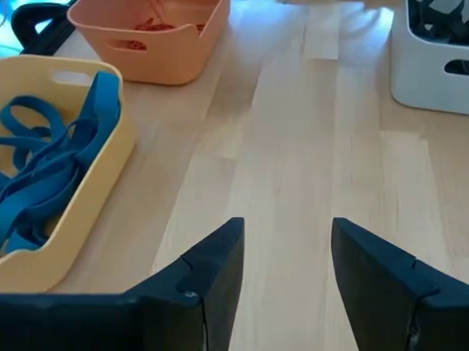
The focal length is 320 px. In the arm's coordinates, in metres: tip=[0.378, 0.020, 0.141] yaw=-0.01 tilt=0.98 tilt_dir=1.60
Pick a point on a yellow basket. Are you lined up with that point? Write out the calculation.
Yellow basket: pixel (25, 272)
Spot straight below the gripper: (286, 326)
Offset right in the image ≈ -0.172 m
Offset up in the image ≈ 0.023 m
Image right, in the arm's axes = (cos(yaw), sin(yaw)) = (cos(-0.01), sin(-0.01)) = (1.000, -0.010)
Image up, in the arm's axes = (-sin(yaw), cos(yaw)) = (0.010, 1.000)
Move = offset right × image right + offset up × image up = -0.172 × (1.000, -0.010) + 0.023 × (0.010, 1.000) = (-0.172, 0.025) m
New position = tip + move = (0.378, 0.020) + (-0.172, 0.025) = (0.206, 0.045) m
Length of the move = √((-0.172)² + 0.025²) = 0.174 m
Lined up (within 0.02 m)? 0.174 ≥ 0.02, so no
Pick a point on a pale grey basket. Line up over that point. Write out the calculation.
Pale grey basket: pixel (429, 88)
Spot straight below the gripper: (286, 326)
Offset right in the image ≈ 0.154 m
Offset up in the image ≈ 0.215 m
Image right, in the arm's axes = (cos(yaw), sin(yaw)) = (cos(-0.01), sin(-0.01)) = (1.000, -0.010)
Image up, in the arm's axes = (-sin(yaw), cos(yaw)) = (0.010, 1.000)
Move = offset right × image right + offset up × image up = 0.154 × (1.000, -0.010) + 0.215 × (0.010, 1.000) = (0.156, 0.213) m
New position = tip + move = (0.378, 0.020) + (0.156, 0.213) = (0.534, 0.233) m
Length of the move = √(0.156² + 0.213²) = 0.264 m
Lined up before moving (within 0.02 m)? 0.264 ≥ 0.02, so no
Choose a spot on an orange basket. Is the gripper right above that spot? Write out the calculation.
Orange basket: pixel (162, 57)
Spot straight below the gripper: (286, 326)
Offset right in the image ≈ -0.124 m
Offset up in the image ≈ 0.260 m
Image right, in the arm's axes = (cos(yaw), sin(yaw)) = (cos(-0.01), sin(-0.01)) = (1.000, -0.010)
Image up, in the arm's axes = (-sin(yaw), cos(yaw)) = (0.010, 1.000)
Move = offset right × image right + offset up × image up = -0.124 × (1.000, -0.010) + 0.260 × (0.010, 1.000) = (-0.121, 0.261) m
New position = tip + move = (0.378, 0.020) + (-0.121, 0.261) = (0.257, 0.281) m
Length of the move = √((-0.121)² + 0.261²) = 0.288 m
Lined up (within 0.02 m)? 0.288 ≥ 0.02, so no
